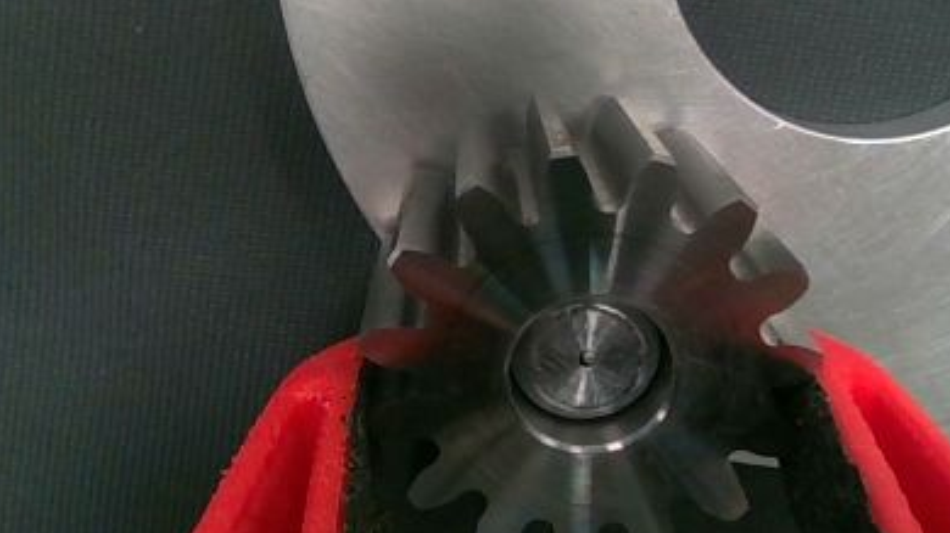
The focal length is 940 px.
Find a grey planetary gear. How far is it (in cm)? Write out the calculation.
Location: (583, 285)
Opposite edges: (388, 256), (771, 420)
Size in pixels = √((771 - 388)² + (420 - 256)²) = 417 px
Physical size ≈ 4.0 cm
Depth = focal length · physical size / size in pixels = 940 · 4.0 / 417 = 9.0 cm
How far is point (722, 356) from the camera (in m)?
0.086
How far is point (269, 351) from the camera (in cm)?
11.9
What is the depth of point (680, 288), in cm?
8.4
